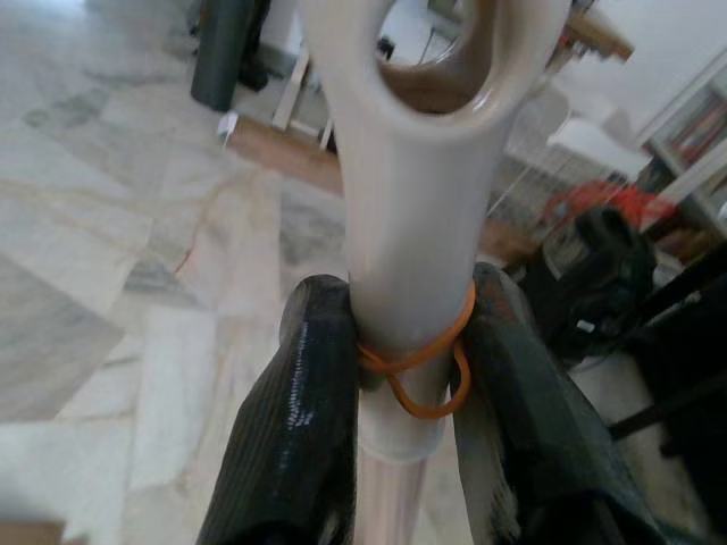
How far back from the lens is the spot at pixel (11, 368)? Estimated at 76.3 centimeters.
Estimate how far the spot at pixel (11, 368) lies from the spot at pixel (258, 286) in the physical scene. Around 47.2 centimeters.
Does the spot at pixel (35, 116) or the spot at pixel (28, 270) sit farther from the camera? That would be the spot at pixel (35, 116).
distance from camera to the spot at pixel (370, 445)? Maybe 10.1 centimeters.
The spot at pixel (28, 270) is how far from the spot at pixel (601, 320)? About 130.9 centimeters.
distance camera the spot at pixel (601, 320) That's 121.0 centimeters.
